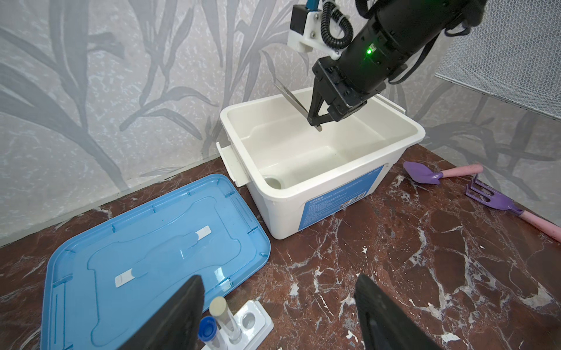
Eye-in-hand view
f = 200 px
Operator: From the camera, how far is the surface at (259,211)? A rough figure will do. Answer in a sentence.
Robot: Seen from the camera, the surface at (259,211) lies at a depth of 17 in.
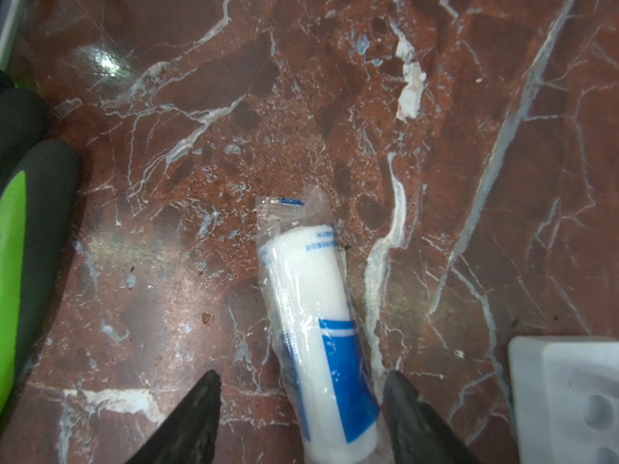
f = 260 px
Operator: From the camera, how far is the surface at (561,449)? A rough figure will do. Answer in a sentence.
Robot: Seen from the camera, the surface at (561,449) lies at a depth of 4 in.
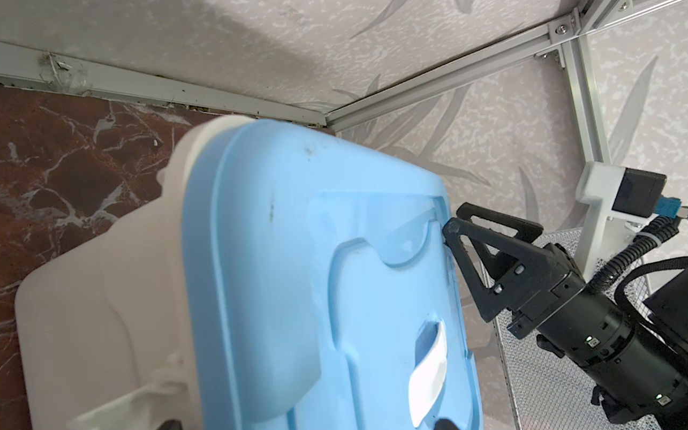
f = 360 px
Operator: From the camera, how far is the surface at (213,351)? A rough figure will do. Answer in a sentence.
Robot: Seen from the camera, the surface at (213,351) lies at a depth of 3 in.
